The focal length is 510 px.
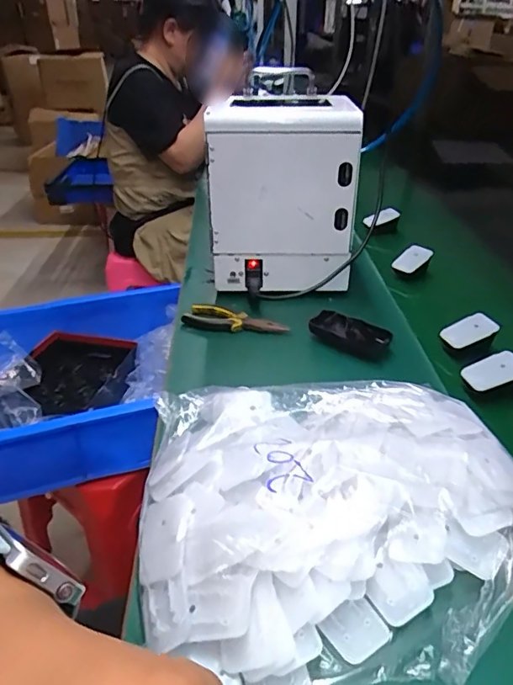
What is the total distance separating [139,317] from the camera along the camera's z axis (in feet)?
3.614

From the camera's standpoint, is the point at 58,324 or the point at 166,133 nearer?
the point at 58,324

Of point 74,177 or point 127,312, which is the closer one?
point 127,312

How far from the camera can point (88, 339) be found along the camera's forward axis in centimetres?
102.6

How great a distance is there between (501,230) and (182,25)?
1089 millimetres

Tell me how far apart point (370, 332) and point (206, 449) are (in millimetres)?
325

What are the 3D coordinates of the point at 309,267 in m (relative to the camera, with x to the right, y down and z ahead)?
(0.084, -0.118, 0.796)

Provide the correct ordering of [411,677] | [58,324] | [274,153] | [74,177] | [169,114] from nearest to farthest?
[411,677]
[274,153]
[58,324]
[169,114]
[74,177]

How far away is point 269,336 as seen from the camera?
28.99 inches

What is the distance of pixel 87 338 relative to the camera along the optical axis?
3.372 ft

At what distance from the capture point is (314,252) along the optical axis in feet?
2.577

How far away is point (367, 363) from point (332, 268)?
0.190 m

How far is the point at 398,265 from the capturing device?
0.897 metres

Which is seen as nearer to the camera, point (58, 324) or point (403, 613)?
point (403, 613)

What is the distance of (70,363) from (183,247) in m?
0.566

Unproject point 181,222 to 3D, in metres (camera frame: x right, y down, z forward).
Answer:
(-0.215, -0.343, 1.450)

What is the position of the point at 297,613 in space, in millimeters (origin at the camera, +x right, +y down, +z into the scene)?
(30, 201, 375)

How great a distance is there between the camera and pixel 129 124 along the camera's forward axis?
137.9cm

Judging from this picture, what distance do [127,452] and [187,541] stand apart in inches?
18.13

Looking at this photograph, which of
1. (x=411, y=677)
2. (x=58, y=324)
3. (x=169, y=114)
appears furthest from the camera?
(x=169, y=114)

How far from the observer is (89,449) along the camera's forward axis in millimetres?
824

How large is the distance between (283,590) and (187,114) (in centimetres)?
134.8

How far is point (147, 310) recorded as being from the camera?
1.103 metres
